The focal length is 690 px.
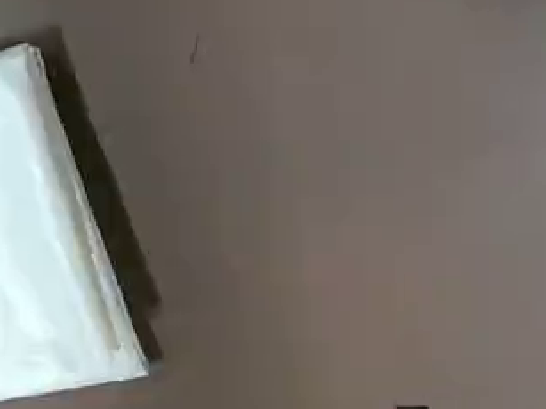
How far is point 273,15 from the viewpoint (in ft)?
1.285

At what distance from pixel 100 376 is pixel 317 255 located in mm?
177

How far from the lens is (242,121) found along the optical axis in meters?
0.418

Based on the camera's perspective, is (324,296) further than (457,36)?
Yes

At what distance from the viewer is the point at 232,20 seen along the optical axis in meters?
0.393

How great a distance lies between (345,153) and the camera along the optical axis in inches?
16.80

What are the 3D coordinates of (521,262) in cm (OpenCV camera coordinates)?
(16.1, 3.7, 45.7)

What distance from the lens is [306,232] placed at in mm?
449

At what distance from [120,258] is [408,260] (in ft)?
0.624

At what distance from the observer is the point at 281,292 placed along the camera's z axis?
1.533 feet

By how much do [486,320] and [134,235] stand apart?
0.796 ft

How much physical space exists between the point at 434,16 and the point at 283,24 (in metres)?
0.086

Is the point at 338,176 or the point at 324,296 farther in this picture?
the point at 324,296

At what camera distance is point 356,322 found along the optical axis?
1.563ft

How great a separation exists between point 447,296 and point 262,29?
0.215 metres

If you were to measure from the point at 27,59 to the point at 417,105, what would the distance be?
0.760ft

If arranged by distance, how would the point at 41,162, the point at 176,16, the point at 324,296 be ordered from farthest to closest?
1. the point at 324,296
2. the point at 41,162
3. the point at 176,16

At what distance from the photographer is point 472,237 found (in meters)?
0.449

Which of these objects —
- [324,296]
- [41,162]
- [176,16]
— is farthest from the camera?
[324,296]

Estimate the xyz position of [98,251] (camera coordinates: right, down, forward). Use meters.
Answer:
(-0.114, 0.031, 0.445)

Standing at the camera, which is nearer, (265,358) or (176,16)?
(176,16)

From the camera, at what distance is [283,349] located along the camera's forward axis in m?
0.486

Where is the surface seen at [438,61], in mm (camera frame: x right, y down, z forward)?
(96, -84, 403)
